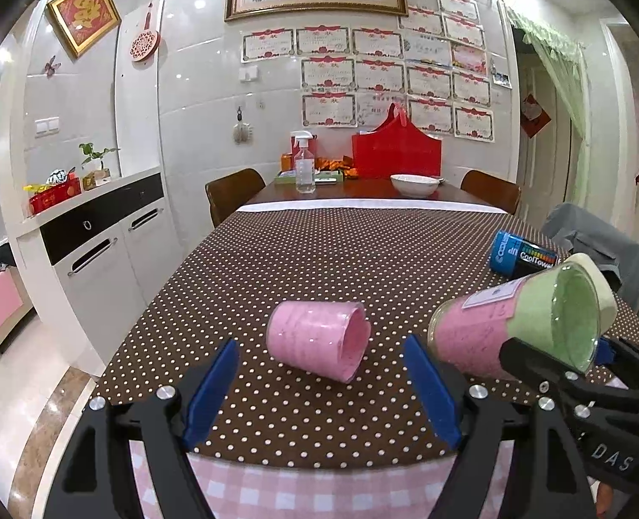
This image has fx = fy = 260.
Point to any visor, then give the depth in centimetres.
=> I can't tell, because I don't see any visor.
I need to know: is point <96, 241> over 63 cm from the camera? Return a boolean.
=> true
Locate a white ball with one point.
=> There isn't a white ball in this view.
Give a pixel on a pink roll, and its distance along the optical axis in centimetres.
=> <319, 341>, 19 cm
